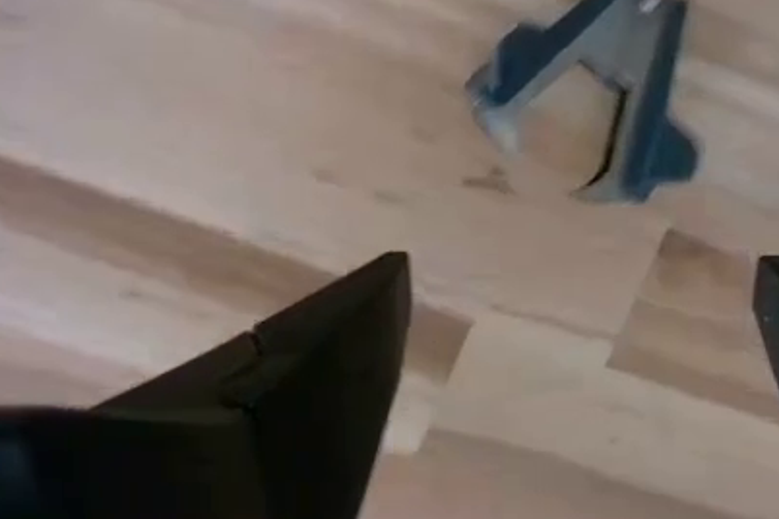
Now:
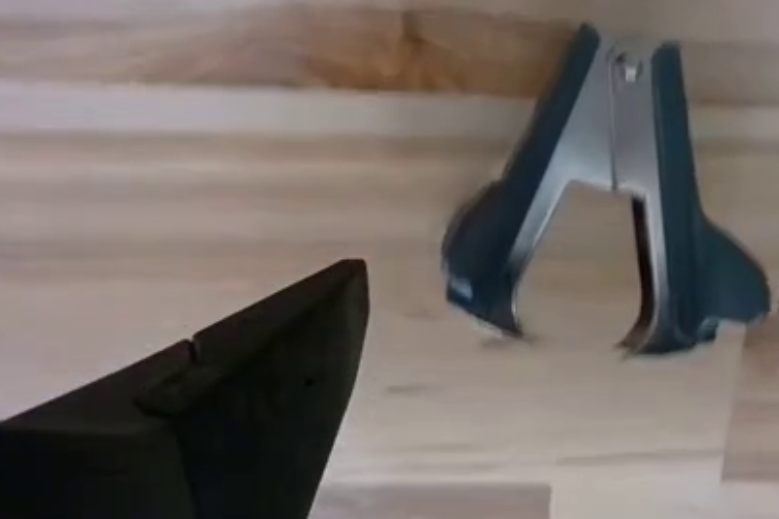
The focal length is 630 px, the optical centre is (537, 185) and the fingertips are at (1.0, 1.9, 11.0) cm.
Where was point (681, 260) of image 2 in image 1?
[640, 138]
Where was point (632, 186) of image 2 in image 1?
[624, 78]
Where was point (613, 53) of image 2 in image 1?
out of view
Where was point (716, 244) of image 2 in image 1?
[668, 135]
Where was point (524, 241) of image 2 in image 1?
[529, 91]
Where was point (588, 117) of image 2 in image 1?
[608, 24]
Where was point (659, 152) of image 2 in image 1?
[651, 67]
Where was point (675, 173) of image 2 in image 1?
[656, 85]
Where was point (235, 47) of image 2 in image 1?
out of view
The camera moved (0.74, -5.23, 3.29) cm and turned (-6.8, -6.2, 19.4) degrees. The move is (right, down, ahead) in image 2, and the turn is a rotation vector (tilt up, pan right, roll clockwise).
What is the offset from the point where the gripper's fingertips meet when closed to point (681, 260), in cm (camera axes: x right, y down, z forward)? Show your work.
In image 1: (640, 138)
Lens distortion: small
Without the rotation = (640, 138) rotated by (6.8, 6.2, -19.4) degrees = (678, 16)
Shift in y = 16 − 260 = -244 px
Pixels from centre = 16 − 185 = -169 px
Depth = (focal length × move down − pixels from centre × move ahead) / shift = (630 × (-5.23) − (-169) × 3.29) / (-244) = (-3294.9 − (-556.01)) / (-244) = -2738.89 / (-244) = 11.2 cm
Right of the camera = (x − centre x) × depth / focal length = (681 − 537) × 11.2 / 630 = 2.6 cm
Down from the camera = (y − centre y) × depth / focal length = (260 − 185) × 11.2 / 630 = 1.3 cm
Offset = (right, down, depth) − fingertips = (2.6, 1.3, 11.2) − (1.0, 1.9, 11.0) = (1.6, -0.6, 0.2) cm
If I closed now, would that point be between the fingertips? yes
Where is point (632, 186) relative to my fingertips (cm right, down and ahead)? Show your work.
In image 1: (624, 78)
Lens distortion: small
Without the rotation = (624, 78) rotated by (6.8, 6.2, -19.4) degrees = (641, -38)
Shift in y = -38 − 186 = -224 px
Pixels from centre = -38 − 185 = -223 px
Depth = (focal length × move down − pixels from centre × move ahead) / shift = (630 × (-5.23) − (-223) × 3.29) / (-224) = (-3294.9 − (-733.67)) / (-224) = -2561.23 / (-224) = 11.4 cm
Right of the camera = (x − centre x) × depth / focal length = (632 − 537) × 11.4 / 630 = 1.7 cm
Down from the camera = (y − centre y) × depth / focal length = (186 − 185) × 11.4 / 630 = 0.0 cm
Offset = (right, down, depth) − fingertips = (1.7, 0.0, 11.4) − (1.0, 1.9, 11.0) = (0.7, -1.9, 0.4) cm
If I closed now, would that point be between the fingertips? maybe
